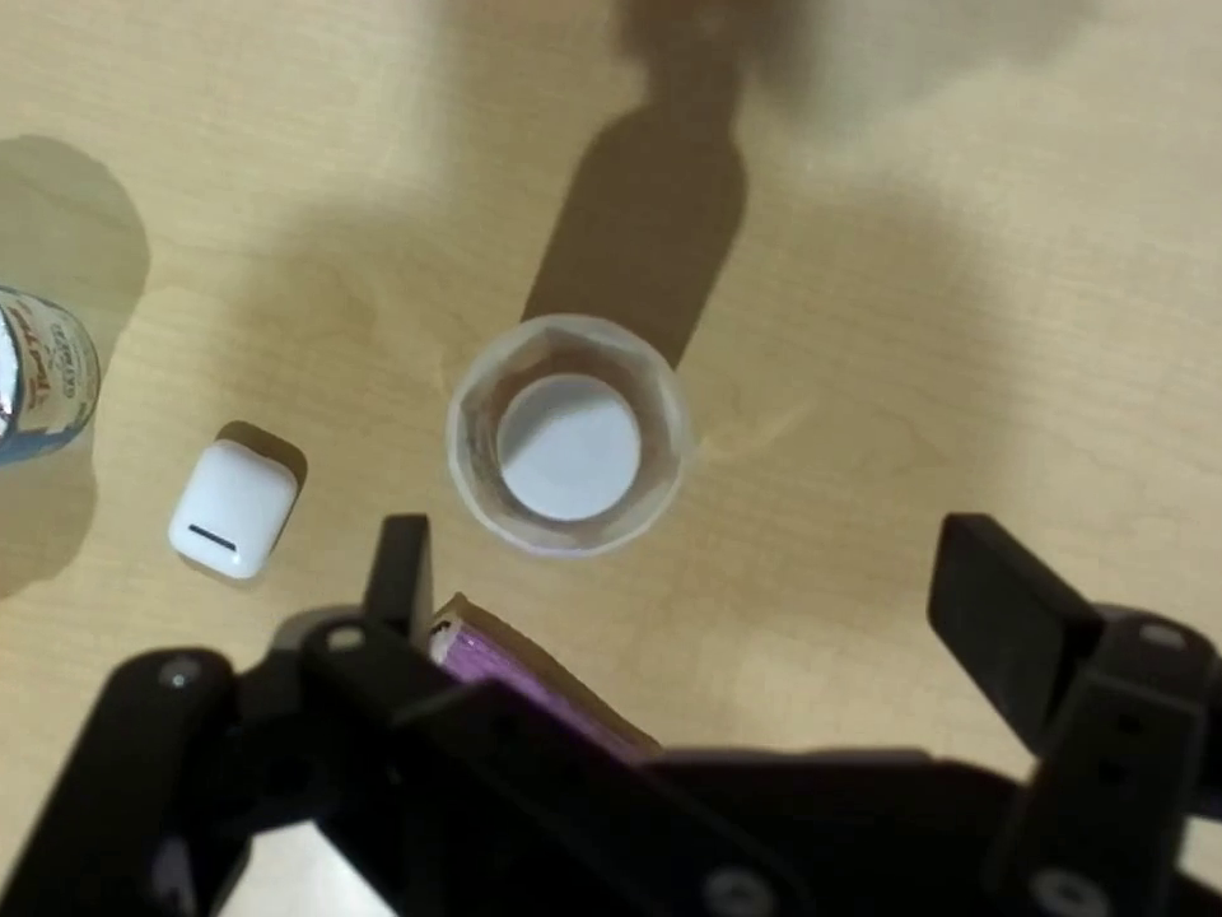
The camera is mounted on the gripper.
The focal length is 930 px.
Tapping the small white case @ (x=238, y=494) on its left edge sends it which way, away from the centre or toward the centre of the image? Toward the centre
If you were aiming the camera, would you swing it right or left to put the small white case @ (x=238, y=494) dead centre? Left
